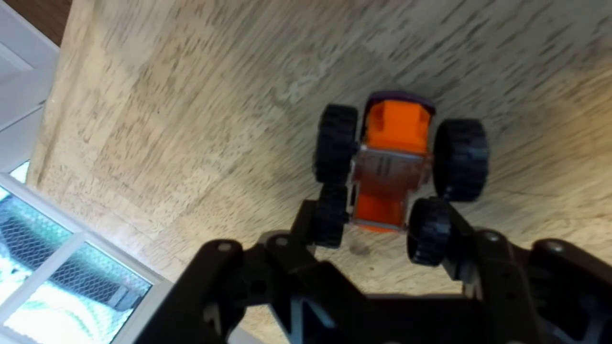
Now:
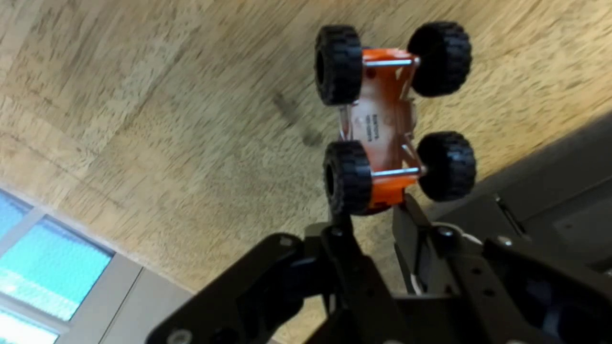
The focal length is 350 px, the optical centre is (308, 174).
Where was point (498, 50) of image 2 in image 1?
[586, 212]
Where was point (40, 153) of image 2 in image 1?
[121, 218]
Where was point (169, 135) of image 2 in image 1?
[224, 224]
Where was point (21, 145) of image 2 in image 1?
[107, 210]
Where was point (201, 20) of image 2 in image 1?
[252, 146]
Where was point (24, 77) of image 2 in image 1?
[106, 166]
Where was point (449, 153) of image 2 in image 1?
moved
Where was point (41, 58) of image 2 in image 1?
[119, 156]
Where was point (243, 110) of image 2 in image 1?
[292, 217]
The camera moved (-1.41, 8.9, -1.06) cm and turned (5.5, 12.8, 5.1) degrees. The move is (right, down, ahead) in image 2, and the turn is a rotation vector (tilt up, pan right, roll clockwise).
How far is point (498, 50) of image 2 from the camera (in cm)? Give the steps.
Same point in image 1: (586, 212)
Lens distortion: small
Corrected for the turn = (586, 212) rotated by (-5.5, -12.8, -5.1) degrees = (482, 220)
Shift in y = 220 - 50 = 170 px
Pixels from centre = 220 - 174 = 46 px
Depth = (focal length * move down - pixels from centre * move ahead) / shift = (350 * 8.9 - 46 * (-1.06)) / 170 = (3115 - (-48.76)) / 170 = 3163.76 / 170 = 18.6 cm
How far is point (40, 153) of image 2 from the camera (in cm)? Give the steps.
Same point in image 1: (121, 218)
Lens distortion: small
Corrected for the turn = (121, 218) rotated by (-5.5, -12.8, -5.1) degrees = (7, 287)
Shift in y = 287 - 153 = 134 px
Pixels from centre = 287 - 174 = 113 px
Depth = (focal length * move down - pixels from centre * move ahead) / shift = (350 * 8.9 - 113 * (-1.06)) / 134 = (3115 - (-119.78)) / 134 = 3234.78 / 134 = 24.1 cm
